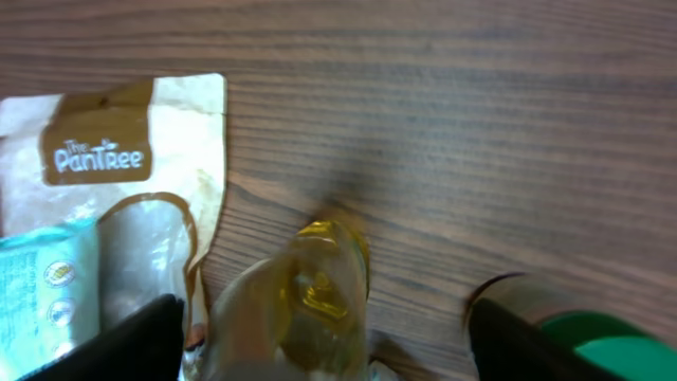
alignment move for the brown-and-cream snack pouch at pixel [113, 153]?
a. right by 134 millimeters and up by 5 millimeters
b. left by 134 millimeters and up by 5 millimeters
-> b. left by 134 millimeters and up by 5 millimeters
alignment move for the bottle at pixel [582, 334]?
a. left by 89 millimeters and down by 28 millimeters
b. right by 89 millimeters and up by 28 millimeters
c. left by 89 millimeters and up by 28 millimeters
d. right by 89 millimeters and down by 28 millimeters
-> d. right by 89 millimeters and down by 28 millimeters
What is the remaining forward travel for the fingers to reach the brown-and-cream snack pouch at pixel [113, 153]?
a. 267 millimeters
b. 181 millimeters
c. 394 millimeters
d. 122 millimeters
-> d. 122 millimeters
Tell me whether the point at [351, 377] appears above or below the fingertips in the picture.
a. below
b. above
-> a. below
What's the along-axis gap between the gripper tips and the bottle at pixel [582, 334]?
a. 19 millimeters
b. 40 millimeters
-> a. 19 millimeters
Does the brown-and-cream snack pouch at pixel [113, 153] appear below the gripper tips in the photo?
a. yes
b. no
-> b. no
